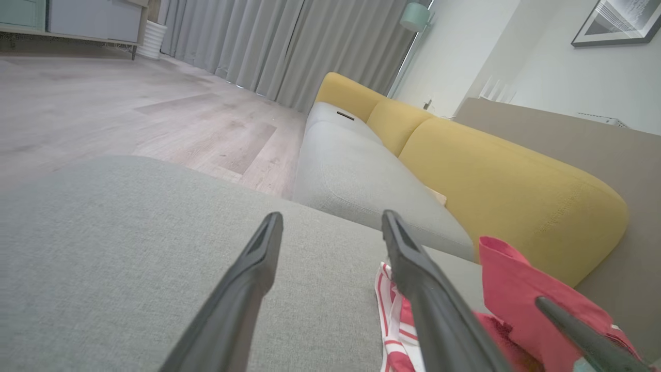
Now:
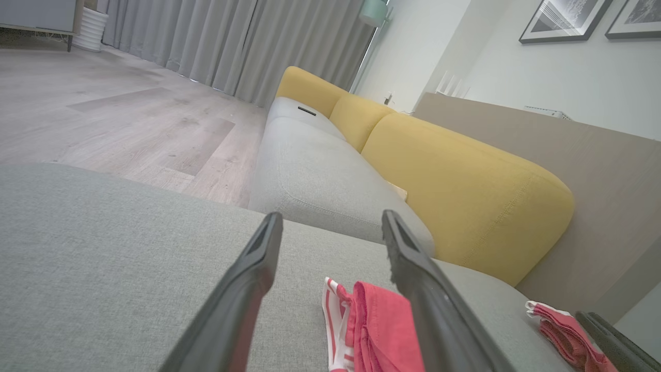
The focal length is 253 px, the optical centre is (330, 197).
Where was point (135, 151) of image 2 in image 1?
[191, 150]
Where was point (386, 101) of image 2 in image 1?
[425, 106]
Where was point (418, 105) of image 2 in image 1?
[459, 110]
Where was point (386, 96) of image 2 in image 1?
[425, 101]
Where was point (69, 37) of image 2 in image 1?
[133, 47]
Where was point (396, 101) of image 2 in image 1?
[436, 106]
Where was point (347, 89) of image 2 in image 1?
[385, 94]
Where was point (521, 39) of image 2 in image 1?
[574, 42]
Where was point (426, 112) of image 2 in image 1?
[468, 117]
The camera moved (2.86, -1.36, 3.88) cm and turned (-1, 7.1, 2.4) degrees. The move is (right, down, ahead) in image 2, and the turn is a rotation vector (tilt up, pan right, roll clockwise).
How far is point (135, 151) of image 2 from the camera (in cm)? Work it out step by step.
Same point in image 1: (191, 150)
Lens distortion: small
Corrected for the turn = (191, 150) rotated by (1, -7.1, -2.4) degrees = (144, 148)
Disparity in x = 144 - 135 = 9 px, too small to triangulate
Depth ≈ 112.7 cm
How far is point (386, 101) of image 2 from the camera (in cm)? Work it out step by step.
Same point in image 1: (425, 106)
Lens distortion: small
Corrected for the turn = (425, 106) rotated by (1, -7.1, -2.4) degrees = (387, 101)
Disparity in x = 387 - 386 = 1 px, too small to triangulate
Depth ≈ 238.1 cm
